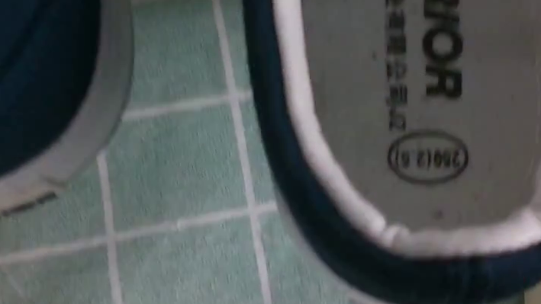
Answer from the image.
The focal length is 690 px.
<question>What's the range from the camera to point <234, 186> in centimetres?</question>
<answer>approximately 24.1 cm</answer>
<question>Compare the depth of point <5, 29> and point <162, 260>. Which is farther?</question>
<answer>point <162, 260></answer>
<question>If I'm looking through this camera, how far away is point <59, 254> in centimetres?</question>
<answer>approximately 23.9 cm</answer>
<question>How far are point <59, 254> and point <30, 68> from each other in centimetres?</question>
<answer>approximately 13.3 cm</answer>
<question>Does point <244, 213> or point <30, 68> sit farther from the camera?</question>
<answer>point <244, 213></answer>
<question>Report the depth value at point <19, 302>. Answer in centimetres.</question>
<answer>approximately 23.8 cm</answer>
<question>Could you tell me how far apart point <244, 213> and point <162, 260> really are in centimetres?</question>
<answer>approximately 3.1 cm</answer>
